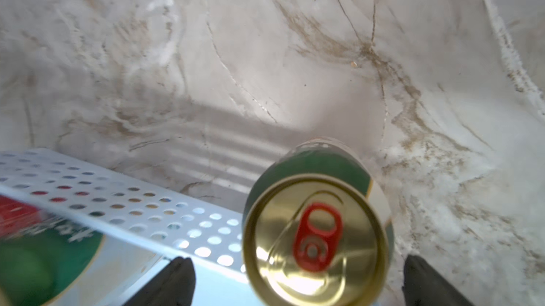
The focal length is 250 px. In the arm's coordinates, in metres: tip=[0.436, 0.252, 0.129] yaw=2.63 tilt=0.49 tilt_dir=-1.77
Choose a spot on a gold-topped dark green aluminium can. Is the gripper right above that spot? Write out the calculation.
Gold-topped dark green aluminium can: at (317, 214)
Going straight down, the gripper lands at: (300, 269)
Offset right in the image ~ 0.006 m
Offset up in the image ~ 0.022 m
Image right, in the arm's axes = (cos(yaw), sin(yaw)) = (cos(2.63), sin(2.63)) = (-0.872, 0.490)
Image up, in the arm's axes = (-sin(yaw), cos(yaw)) = (-0.490, -0.872)
Move = offset right * image right + offset up * image up = 0.006 * (-0.872, 0.490) + 0.022 * (-0.490, -0.872) = (-0.016, -0.016) m
Target = tip + move = (0.436, 0.252) + (-0.016, -0.016) = (0.420, 0.236) m
Length of the move = sqrt((-0.016)**2 + (-0.016)**2) = 0.023 m
Lined up (within 0.02 m)? 0.023 >= 0.02, so no
